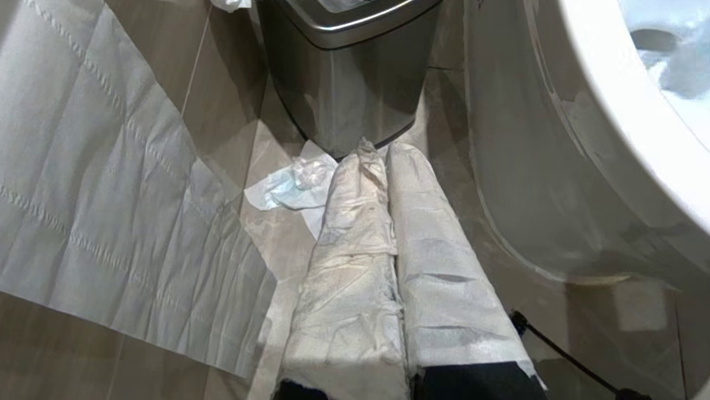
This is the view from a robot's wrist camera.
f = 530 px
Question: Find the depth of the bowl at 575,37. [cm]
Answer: The bowl at 575,37 sits about 38 centimeters away.

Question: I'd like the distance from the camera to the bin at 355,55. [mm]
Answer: The bin at 355,55 sits about 587 millimeters away.

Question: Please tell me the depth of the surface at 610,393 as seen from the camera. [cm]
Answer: I'd estimate 71 centimeters.

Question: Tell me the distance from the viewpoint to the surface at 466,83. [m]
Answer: 0.90 meters or so.

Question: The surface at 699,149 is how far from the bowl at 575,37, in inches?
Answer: approx 4 inches

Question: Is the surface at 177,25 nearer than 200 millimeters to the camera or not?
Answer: nope

